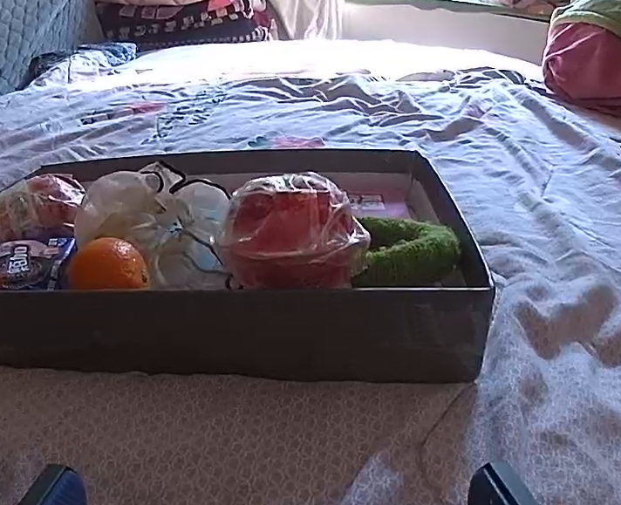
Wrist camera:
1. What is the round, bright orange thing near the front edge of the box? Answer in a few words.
An orange fruit
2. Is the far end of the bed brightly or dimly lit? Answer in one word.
Brightly
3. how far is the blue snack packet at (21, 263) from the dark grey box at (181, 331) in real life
The distance is about 10.4 cm.
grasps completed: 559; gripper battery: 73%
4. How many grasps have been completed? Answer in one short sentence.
559 grasps have been completed.
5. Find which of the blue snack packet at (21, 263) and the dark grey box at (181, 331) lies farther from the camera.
That's the blue snack packet.
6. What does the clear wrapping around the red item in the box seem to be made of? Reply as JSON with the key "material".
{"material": "plastic"}
